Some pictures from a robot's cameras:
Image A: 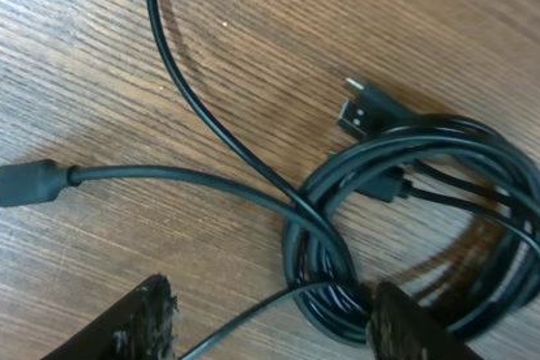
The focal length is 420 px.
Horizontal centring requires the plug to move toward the right.
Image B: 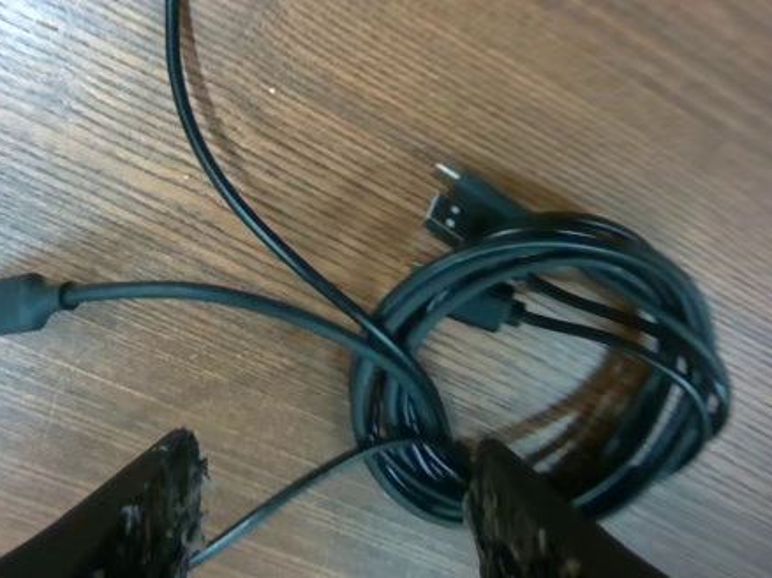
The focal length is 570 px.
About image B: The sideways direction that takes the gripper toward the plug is left.
